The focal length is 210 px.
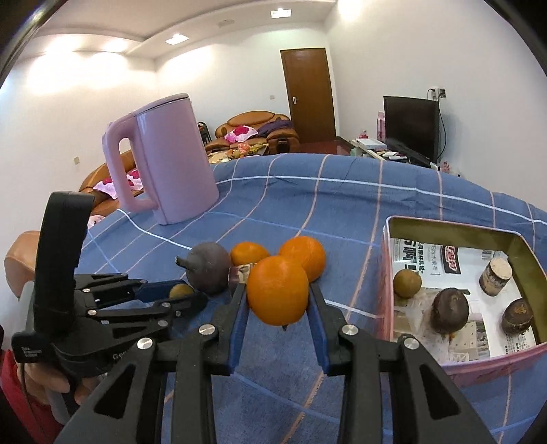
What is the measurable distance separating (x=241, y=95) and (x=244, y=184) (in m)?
4.110

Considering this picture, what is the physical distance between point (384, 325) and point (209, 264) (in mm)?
149

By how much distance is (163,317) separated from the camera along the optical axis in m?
0.126

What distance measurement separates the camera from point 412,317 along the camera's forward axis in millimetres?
141

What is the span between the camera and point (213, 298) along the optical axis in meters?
0.195

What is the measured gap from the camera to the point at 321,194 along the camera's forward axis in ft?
0.959

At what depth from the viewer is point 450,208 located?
20.0cm

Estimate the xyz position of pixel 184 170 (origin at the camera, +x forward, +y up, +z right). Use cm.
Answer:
(31.4, 10.7, -15.2)

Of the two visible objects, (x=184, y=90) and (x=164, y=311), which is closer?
(x=164, y=311)

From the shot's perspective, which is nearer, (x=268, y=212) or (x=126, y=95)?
(x=268, y=212)

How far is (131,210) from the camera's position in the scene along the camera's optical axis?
0.921 ft

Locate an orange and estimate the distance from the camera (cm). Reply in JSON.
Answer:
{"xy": [278, 290], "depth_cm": 10.2}

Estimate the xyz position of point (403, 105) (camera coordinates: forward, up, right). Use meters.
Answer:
(1.223, 1.052, 1.035)

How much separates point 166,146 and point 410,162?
161.5 centimetres

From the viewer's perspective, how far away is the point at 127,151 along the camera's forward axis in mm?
2139

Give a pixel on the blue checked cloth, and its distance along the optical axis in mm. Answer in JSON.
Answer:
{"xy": [308, 191], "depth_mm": 304}

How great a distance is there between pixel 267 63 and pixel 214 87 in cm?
114.8

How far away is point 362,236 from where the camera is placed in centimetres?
23.9

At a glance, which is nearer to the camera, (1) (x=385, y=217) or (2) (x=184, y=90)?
(1) (x=385, y=217)

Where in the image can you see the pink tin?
[455, 372]
